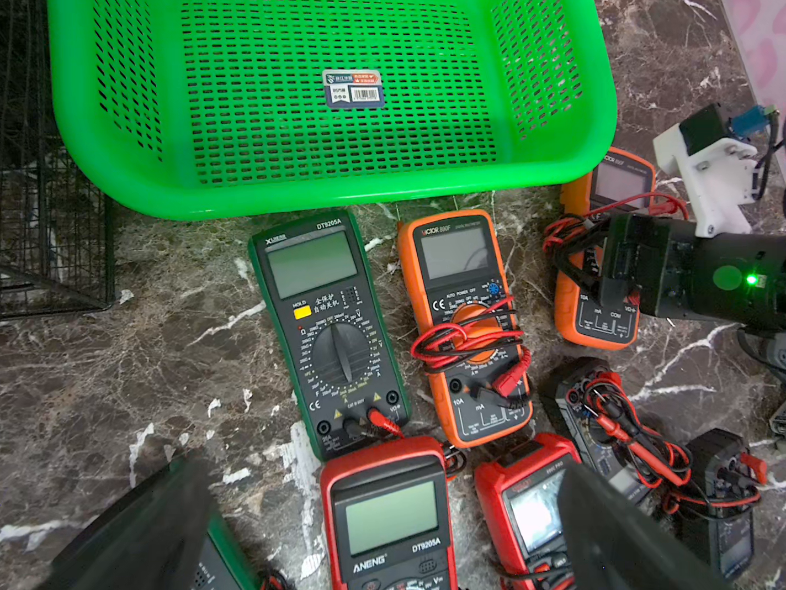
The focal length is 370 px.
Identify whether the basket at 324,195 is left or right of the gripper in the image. left
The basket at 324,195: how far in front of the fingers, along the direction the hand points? roughly 15.7 cm
